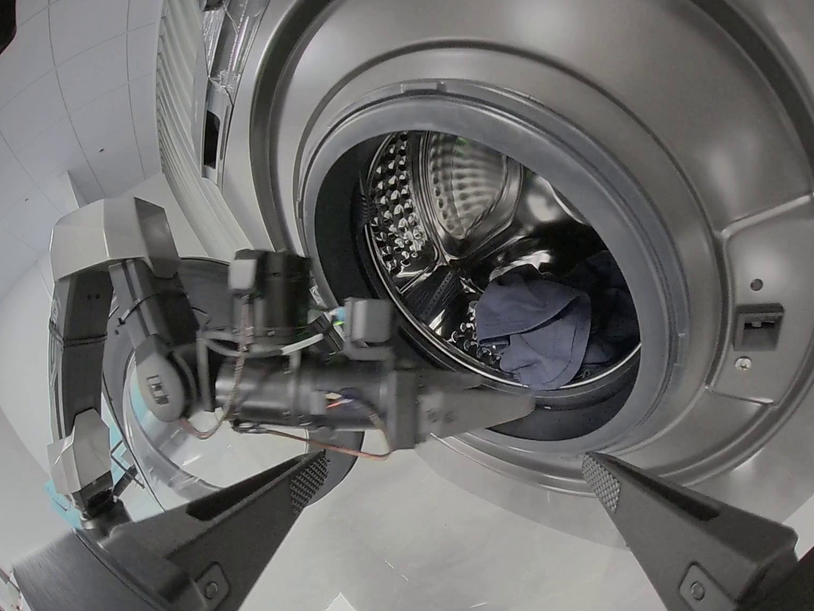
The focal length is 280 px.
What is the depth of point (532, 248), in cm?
42.7
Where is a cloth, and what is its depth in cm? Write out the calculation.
Pixel: (537, 320)
Opposite edges: (510, 373), (555, 281)
Size in the image = √((555 − 510)² + (373 − 281)²) = 102 px
Physical size ≈ 12.1 cm
Depth = focal length × physical size / size in the image = 280 × 12.1 / 102 = 33.2 cm
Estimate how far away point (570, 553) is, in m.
0.362
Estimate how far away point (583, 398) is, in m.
0.256
